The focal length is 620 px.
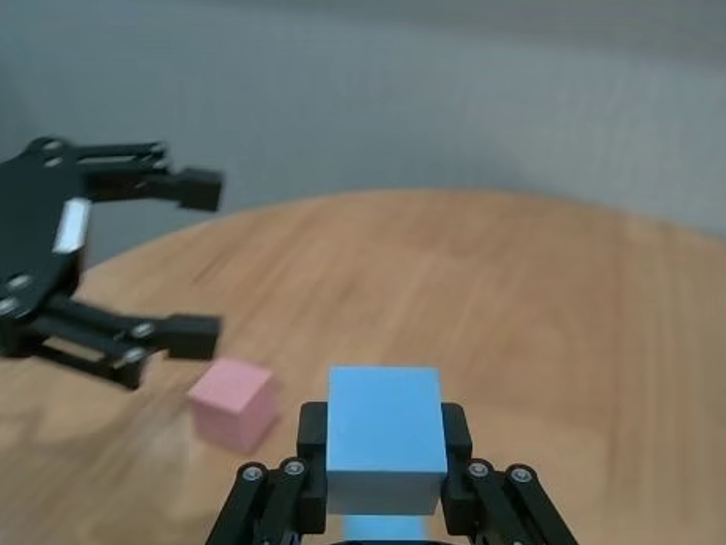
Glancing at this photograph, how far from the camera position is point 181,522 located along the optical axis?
270 millimetres

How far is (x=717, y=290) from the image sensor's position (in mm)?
404

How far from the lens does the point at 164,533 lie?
0.869 ft

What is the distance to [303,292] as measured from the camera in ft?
1.351

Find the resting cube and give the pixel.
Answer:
(388, 528)

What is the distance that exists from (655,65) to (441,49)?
16.8 centimetres

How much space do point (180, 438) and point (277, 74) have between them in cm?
43.7

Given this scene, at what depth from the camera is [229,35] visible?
64.9 cm

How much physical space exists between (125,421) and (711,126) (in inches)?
16.48

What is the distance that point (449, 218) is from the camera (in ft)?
1.613

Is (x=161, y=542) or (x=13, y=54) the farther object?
(x=13, y=54)

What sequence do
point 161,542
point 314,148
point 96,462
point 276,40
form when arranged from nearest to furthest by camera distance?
point 161,542, point 96,462, point 276,40, point 314,148

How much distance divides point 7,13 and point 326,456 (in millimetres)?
996

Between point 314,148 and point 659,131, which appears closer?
point 659,131

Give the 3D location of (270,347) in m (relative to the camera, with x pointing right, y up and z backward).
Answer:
(-0.055, -0.044, -0.366)

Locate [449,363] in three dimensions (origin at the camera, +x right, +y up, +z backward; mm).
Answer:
(48, -51, -352)

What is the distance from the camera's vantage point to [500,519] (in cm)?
12.8

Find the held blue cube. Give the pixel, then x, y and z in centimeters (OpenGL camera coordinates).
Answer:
(385, 440), at (0.5, -3.9, -14.5)

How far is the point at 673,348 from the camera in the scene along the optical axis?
358 millimetres
